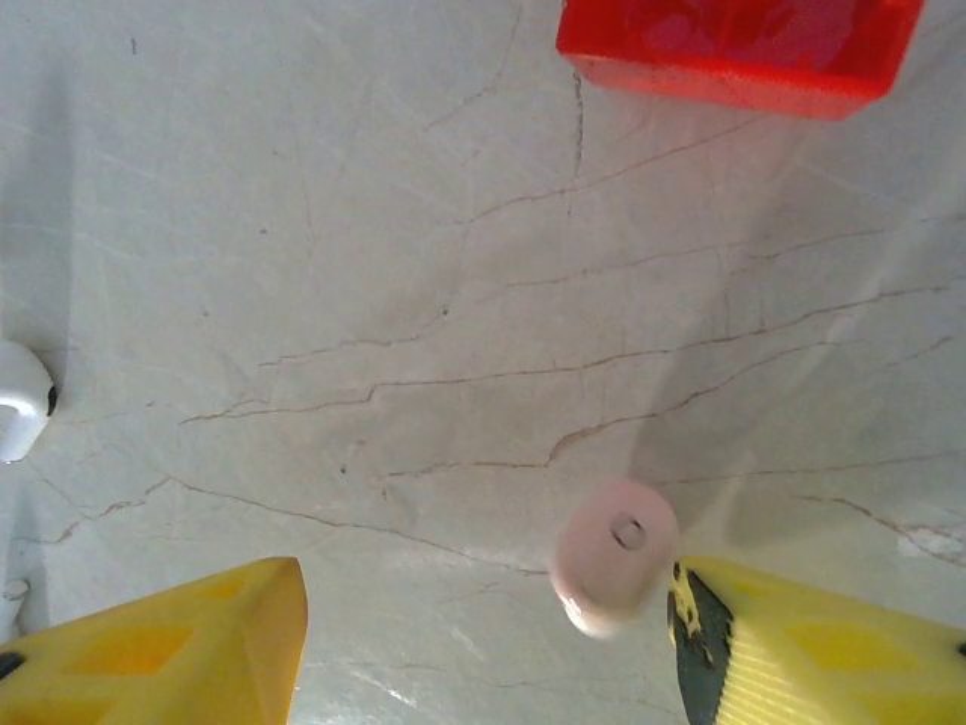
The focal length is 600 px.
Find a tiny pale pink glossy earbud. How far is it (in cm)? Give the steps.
Pixel: (615, 547)
Opposite edges: (571, 620), (652, 489)
Size in the image = √((652 - 571)² + (620 - 489)²) = 154 px
Real size ≈ 2.4 cm
Depth = focal length × real size / size in the image = 600 × 2.4 / 154 = 9.4 cm
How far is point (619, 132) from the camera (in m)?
0.083
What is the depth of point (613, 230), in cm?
8.7
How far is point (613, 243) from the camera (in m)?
0.087
